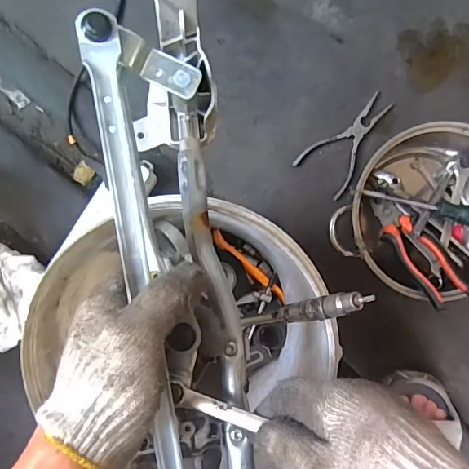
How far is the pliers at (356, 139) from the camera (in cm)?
61.6
